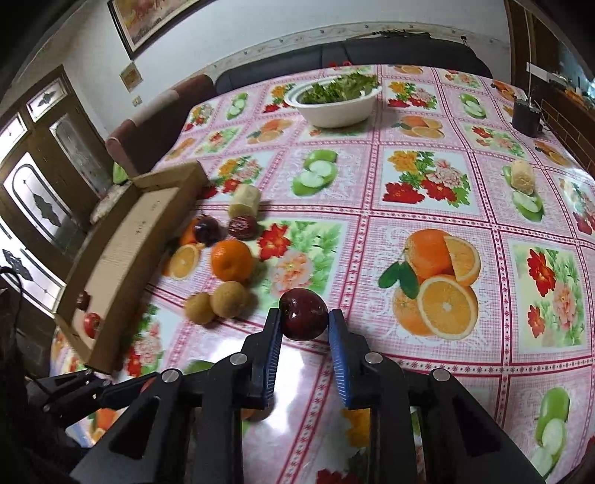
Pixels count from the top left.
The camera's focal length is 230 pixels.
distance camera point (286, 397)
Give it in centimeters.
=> The camera is 12.6cm from point (286, 397).
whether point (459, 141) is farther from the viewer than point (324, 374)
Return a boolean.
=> True
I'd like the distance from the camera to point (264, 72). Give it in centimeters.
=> It's roughly 111.3cm from the lens.
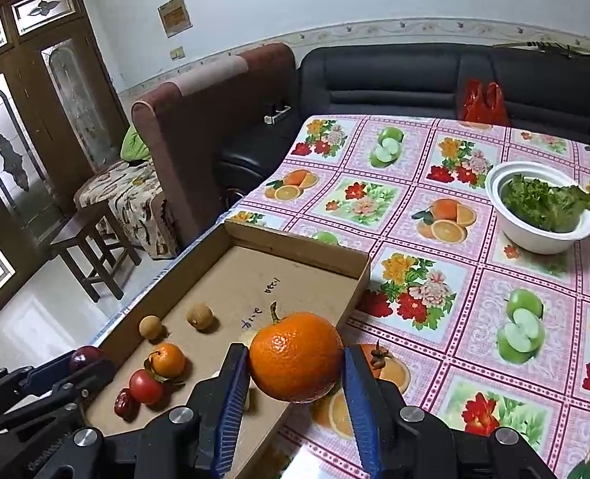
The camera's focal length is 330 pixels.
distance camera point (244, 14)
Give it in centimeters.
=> The camera is 171.8cm from point (244, 14).
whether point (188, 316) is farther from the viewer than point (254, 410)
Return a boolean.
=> True
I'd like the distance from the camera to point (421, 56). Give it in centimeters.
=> It's roughly 122.9cm from the lens.
